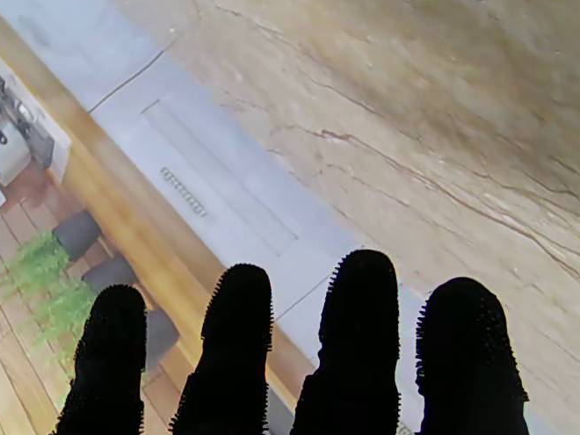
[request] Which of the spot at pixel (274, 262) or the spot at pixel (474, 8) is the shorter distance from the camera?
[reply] the spot at pixel (474, 8)
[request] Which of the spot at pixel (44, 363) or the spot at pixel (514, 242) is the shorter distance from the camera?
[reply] the spot at pixel (514, 242)
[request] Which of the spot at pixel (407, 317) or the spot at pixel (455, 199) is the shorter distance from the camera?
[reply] the spot at pixel (455, 199)
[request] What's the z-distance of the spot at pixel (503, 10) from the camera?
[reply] 0.160 metres
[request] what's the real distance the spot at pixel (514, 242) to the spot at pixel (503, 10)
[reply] 0.125 metres
